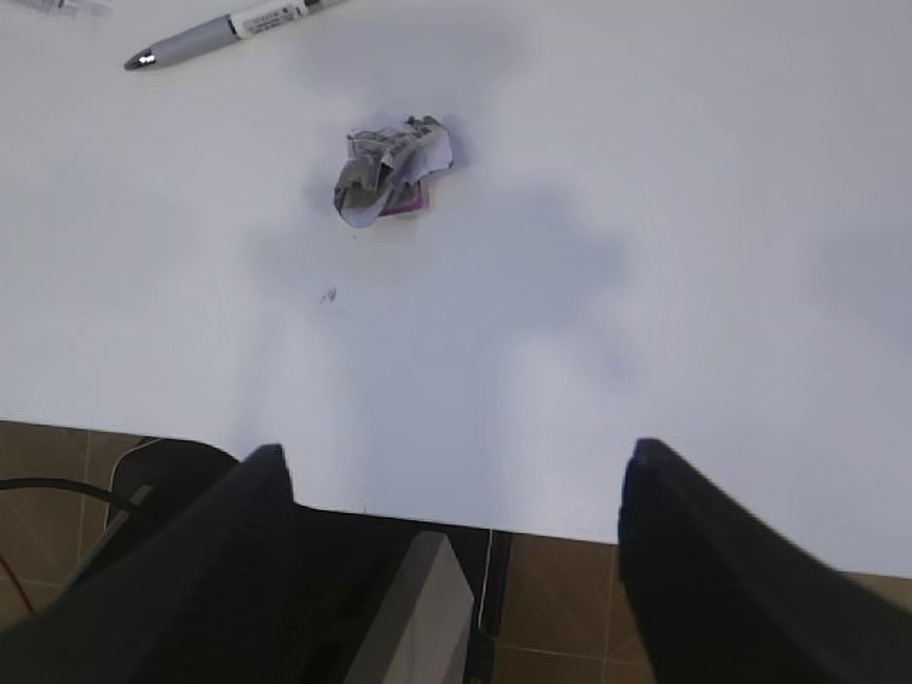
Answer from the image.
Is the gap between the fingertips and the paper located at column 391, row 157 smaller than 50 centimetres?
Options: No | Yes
Yes
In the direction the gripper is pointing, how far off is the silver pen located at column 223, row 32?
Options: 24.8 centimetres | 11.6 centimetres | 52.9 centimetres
24.8 centimetres
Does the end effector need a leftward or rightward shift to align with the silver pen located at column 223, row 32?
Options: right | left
left
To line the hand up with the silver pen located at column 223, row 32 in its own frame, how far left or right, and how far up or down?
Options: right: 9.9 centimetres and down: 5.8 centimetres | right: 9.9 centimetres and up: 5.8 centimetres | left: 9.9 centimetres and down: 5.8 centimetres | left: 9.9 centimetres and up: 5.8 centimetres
left: 9.9 centimetres and up: 5.8 centimetres
